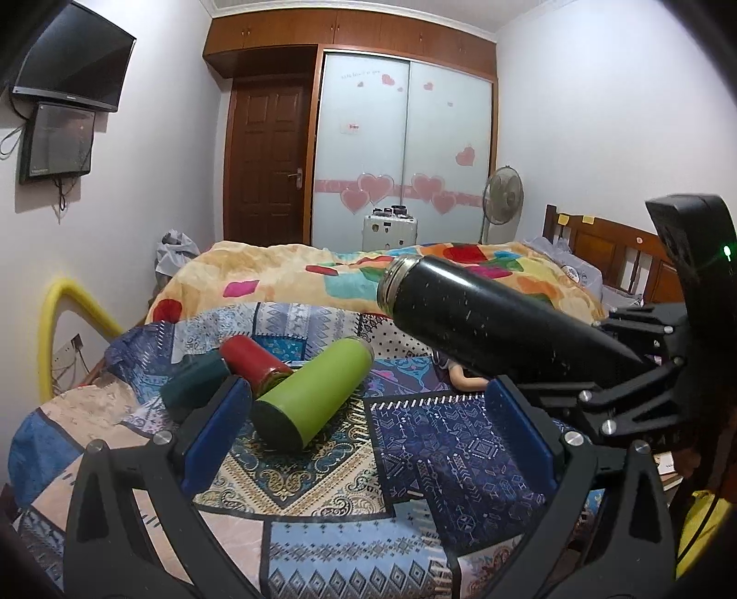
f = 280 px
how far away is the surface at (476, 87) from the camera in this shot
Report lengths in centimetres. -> Depth: 183.4 centimetres.
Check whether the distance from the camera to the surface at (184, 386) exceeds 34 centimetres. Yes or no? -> no
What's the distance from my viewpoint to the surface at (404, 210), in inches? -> Estimated at 76.7 inches.
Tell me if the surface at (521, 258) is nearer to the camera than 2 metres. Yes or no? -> yes
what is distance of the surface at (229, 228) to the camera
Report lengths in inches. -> Roughly 101.5 inches.
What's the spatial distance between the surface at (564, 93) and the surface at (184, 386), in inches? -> It comes to 87.1 inches.
